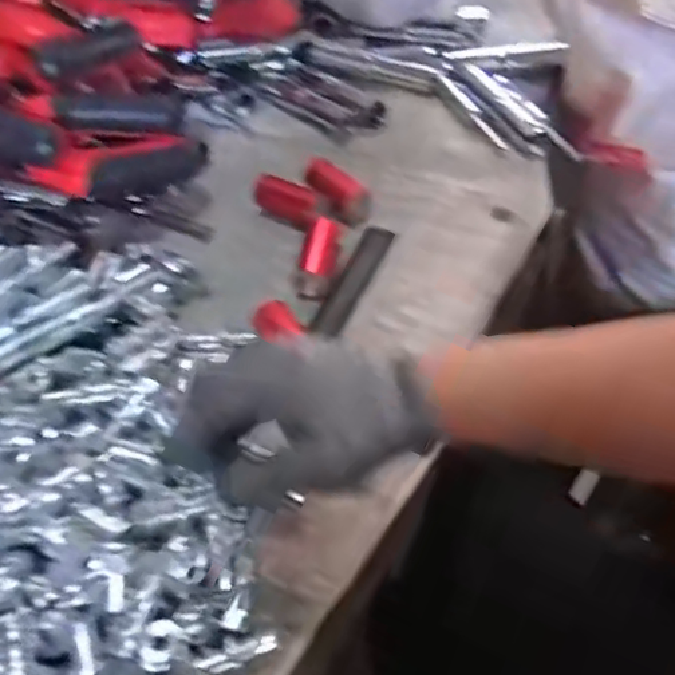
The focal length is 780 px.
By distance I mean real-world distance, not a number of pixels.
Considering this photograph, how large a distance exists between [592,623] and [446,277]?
0.272 meters

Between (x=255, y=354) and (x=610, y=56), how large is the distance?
0.421 m

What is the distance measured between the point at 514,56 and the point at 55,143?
456mm

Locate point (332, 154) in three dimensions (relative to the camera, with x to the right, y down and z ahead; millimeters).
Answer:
(-4, -177, 746)

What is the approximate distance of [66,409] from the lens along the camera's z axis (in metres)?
0.502

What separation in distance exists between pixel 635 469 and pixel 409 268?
256 mm

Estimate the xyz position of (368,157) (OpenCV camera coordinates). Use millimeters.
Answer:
(30, -170, 729)

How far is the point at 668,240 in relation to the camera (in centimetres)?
76.6

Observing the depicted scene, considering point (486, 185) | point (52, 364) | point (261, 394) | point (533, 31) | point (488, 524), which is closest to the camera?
point (261, 394)

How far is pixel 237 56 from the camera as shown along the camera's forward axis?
31.03 inches

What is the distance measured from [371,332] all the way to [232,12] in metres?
0.386

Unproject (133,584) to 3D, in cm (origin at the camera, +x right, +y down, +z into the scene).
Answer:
(-11.0, 13.2, 43.5)

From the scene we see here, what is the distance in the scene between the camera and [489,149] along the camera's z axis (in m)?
0.704

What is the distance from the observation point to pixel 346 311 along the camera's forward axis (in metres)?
0.598

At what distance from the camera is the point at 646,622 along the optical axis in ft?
1.882

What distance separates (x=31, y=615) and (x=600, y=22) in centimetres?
56.1

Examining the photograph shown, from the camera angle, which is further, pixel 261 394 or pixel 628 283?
pixel 628 283

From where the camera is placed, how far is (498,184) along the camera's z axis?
26.39 inches

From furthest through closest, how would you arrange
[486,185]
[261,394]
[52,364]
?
1. [486,185]
2. [52,364]
3. [261,394]

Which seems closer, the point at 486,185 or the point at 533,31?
the point at 486,185

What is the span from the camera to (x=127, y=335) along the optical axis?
0.555 meters

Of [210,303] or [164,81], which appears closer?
[210,303]

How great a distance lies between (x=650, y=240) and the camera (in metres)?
0.785
